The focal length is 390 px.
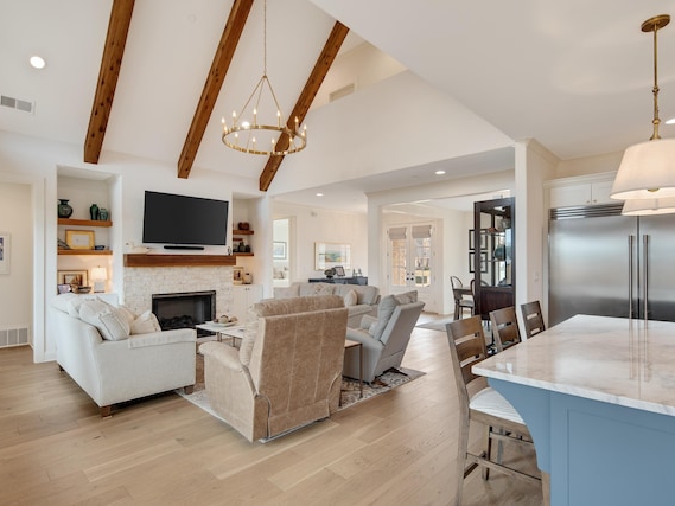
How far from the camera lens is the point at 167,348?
12.0 ft

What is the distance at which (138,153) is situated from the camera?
617cm

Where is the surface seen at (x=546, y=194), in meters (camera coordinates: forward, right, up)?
(4.57, 2.50, 0.69)

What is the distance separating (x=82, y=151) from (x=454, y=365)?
5.99m

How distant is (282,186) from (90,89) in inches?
135

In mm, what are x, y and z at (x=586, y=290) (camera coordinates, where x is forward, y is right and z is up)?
(4037, 2637, -402)

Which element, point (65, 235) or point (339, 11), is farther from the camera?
point (65, 235)

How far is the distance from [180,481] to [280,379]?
84 cm

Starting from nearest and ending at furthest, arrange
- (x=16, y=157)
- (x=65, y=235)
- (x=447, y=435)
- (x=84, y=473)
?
1. (x=84, y=473)
2. (x=447, y=435)
3. (x=16, y=157)
4. (x=65, y=235)

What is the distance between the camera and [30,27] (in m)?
4.34

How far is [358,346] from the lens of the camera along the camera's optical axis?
3971mm

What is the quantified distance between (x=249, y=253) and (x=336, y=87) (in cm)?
385

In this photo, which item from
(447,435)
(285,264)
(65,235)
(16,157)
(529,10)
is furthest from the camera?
(285,264)

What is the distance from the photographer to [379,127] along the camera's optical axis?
235 inches

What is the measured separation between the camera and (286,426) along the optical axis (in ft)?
9.53

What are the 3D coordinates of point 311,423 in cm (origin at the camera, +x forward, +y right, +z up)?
(317, -21, -140)

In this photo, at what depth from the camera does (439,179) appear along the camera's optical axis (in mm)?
6479

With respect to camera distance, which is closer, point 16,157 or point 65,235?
point 16,157

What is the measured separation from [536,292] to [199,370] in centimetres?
411

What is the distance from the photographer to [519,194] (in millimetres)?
4178

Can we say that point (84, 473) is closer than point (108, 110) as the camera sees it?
Yes

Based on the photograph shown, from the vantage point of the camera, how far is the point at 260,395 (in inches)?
107

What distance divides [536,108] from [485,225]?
2.57 m
